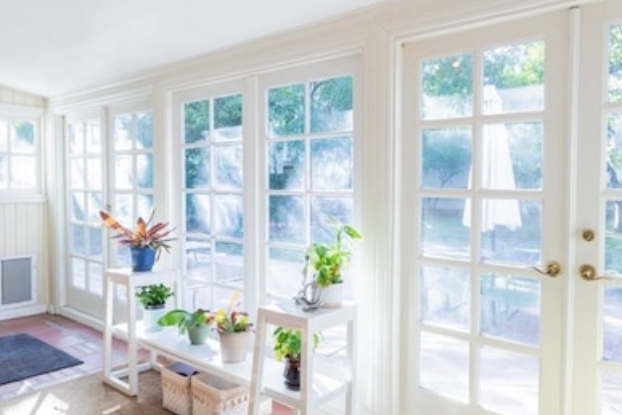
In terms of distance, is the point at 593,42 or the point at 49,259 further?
the point at 49,259

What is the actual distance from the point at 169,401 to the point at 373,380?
1131 mm

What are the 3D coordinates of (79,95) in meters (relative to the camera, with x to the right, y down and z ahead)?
(-1.94, -0.94, 4.21)

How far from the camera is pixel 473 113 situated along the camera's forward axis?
2015 mm

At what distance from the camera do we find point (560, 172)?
1.79 m

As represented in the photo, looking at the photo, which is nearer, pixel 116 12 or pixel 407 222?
pixel 407 222

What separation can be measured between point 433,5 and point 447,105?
423 millimetres

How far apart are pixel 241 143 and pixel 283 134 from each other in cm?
34

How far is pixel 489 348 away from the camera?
2017 millimetres

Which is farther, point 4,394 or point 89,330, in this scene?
point 89,330

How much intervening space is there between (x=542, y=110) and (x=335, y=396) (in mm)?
1451

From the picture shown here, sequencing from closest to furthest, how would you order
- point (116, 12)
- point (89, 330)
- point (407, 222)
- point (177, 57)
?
point (407, 222) → point (116, 12) → point (177, 57) → point (89, 330)

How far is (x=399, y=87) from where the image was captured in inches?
86.9

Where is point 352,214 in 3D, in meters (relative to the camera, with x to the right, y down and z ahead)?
(0.21, 0.03, 2.42)

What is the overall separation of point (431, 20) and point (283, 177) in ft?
3.79

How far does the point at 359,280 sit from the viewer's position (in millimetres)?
2354

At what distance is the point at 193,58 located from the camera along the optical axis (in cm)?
316

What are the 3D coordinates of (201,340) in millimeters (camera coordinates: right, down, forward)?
(-579, 708, 2664)

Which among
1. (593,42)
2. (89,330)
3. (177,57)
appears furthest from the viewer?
(89,330)

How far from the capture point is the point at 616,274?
1.70 meters

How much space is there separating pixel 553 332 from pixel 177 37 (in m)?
2.47

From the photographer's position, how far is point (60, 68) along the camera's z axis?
3.72 meters

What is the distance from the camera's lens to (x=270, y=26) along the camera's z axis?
2.57m
